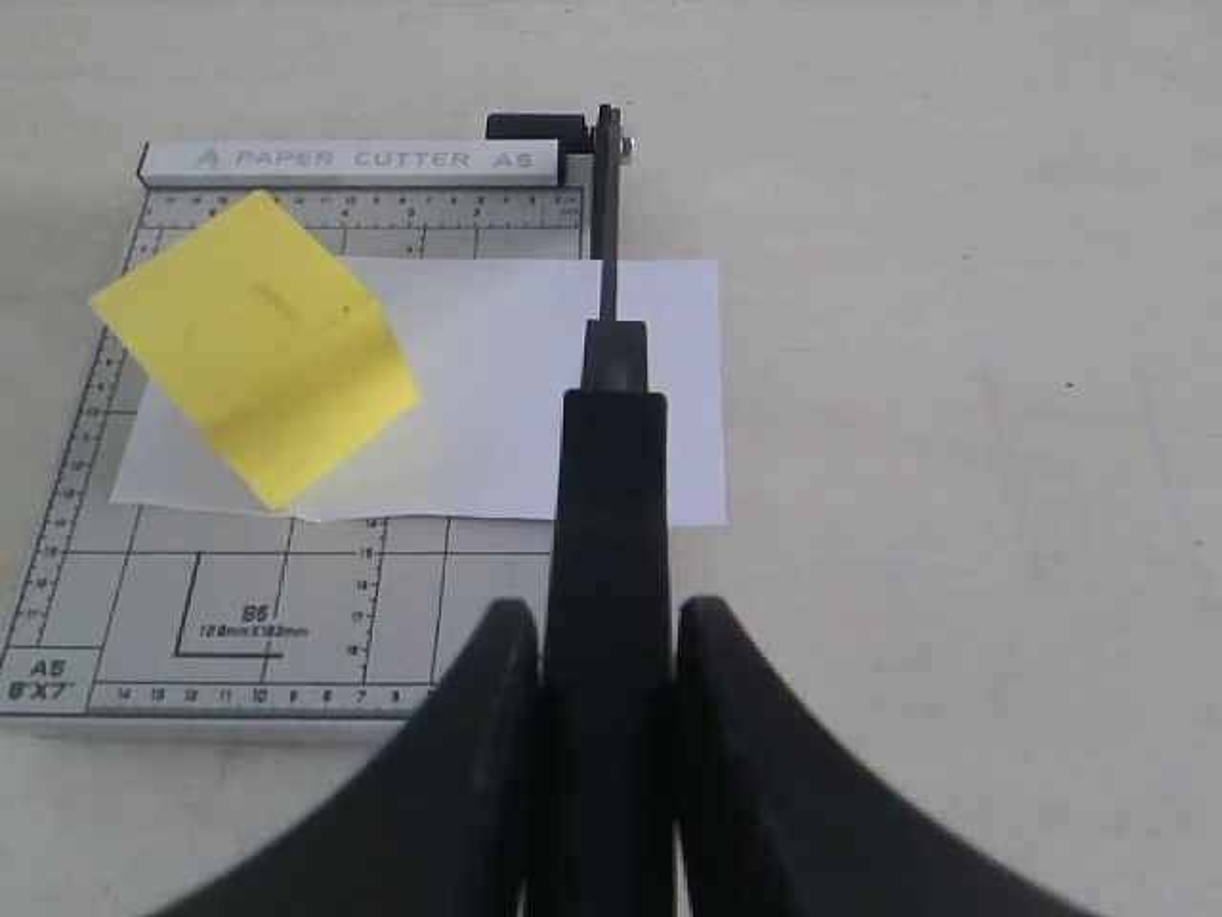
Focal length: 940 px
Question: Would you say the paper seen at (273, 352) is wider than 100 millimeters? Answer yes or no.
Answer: No.

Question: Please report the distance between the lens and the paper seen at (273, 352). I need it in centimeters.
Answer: The paper seen at (273, 352) sits about 26.2 centimeters away.

